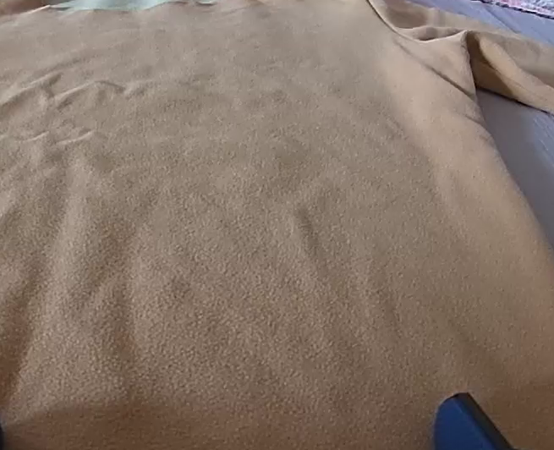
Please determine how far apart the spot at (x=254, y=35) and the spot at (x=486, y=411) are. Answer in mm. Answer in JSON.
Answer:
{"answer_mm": 244}
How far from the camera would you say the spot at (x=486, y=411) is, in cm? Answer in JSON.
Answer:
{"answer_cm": 11.3}
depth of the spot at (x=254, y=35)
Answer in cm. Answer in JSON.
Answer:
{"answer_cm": 29.0}
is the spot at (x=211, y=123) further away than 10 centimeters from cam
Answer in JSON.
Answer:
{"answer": true}
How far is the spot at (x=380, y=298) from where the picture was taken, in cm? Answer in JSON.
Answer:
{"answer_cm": 14.0}
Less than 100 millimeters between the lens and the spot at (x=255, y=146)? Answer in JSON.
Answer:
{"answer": false}
